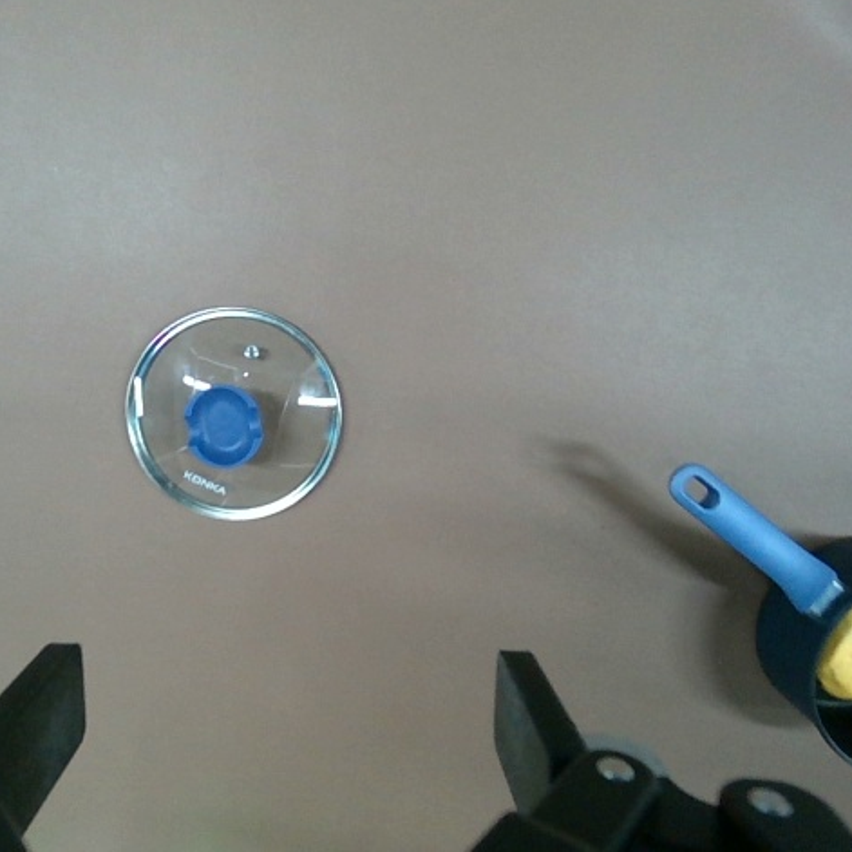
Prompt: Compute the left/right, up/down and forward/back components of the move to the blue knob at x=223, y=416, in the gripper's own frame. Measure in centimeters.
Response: 7.2 cm to the left, then 3.8 cm up, then 35.6 cm forward

